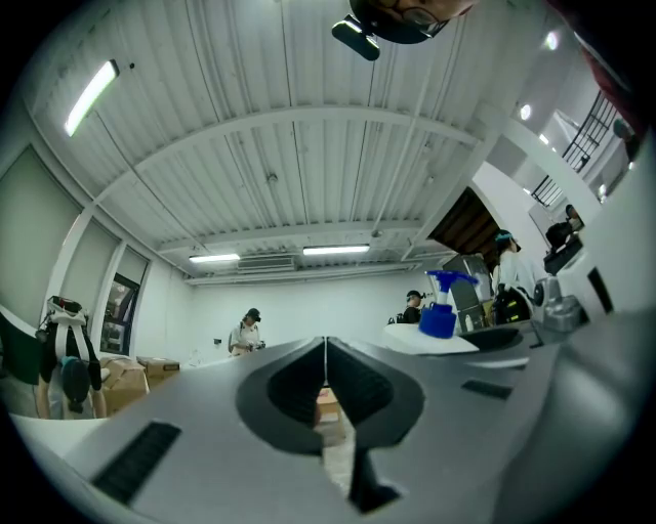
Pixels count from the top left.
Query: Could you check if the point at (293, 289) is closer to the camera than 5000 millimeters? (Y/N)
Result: Y
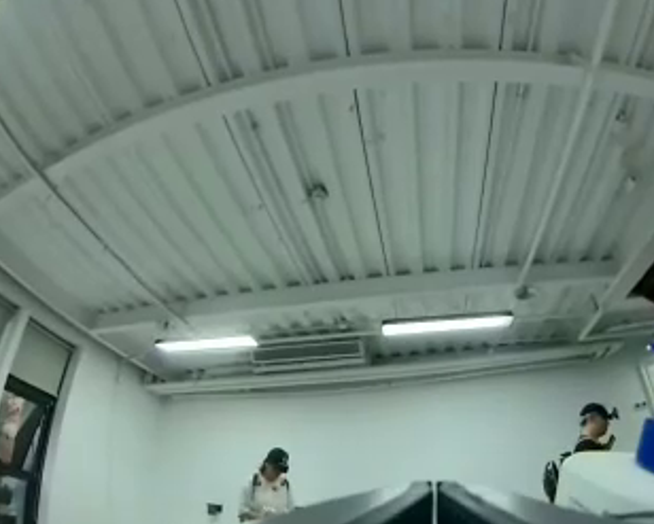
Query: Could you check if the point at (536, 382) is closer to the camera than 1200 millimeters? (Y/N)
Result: N
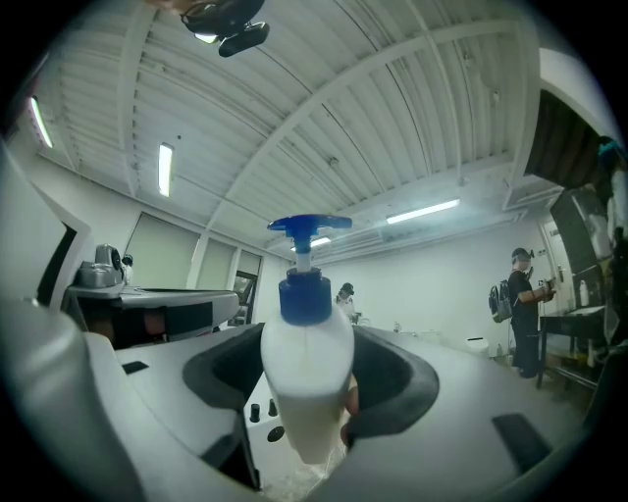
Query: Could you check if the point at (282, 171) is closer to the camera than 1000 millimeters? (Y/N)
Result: N
